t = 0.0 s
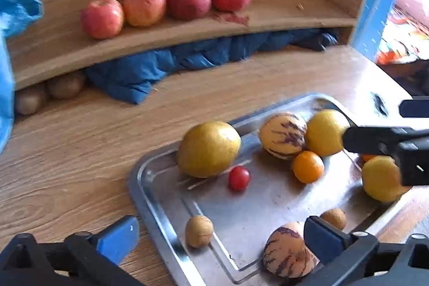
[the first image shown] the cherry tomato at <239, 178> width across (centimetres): 2.4
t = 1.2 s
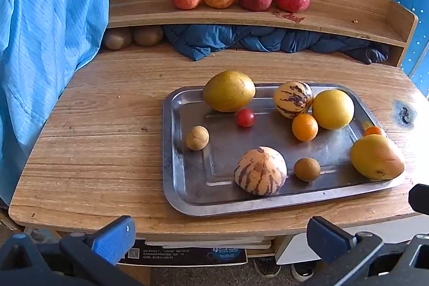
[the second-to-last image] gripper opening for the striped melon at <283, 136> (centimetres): 5.2
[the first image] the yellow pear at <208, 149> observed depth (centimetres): 25.4
